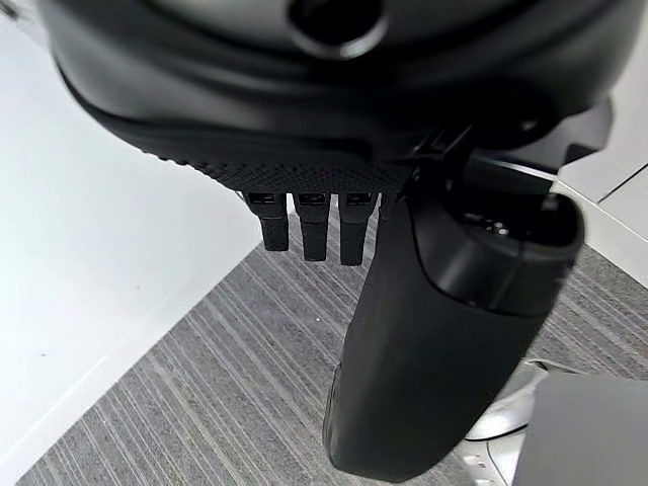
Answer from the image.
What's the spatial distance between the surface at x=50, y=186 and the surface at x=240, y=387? 43.1 cm.
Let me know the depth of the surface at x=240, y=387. 58.0 cm.
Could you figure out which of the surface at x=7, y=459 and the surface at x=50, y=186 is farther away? The surface at x=7, y=459.
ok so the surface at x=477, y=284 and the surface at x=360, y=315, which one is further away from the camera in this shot The surface at x=360, y=315.
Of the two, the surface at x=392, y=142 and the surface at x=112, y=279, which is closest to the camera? The surface at x=392, y=142.
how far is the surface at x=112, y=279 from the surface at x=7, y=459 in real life 49.8 cm.
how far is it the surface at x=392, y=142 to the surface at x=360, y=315 5.3 cm.
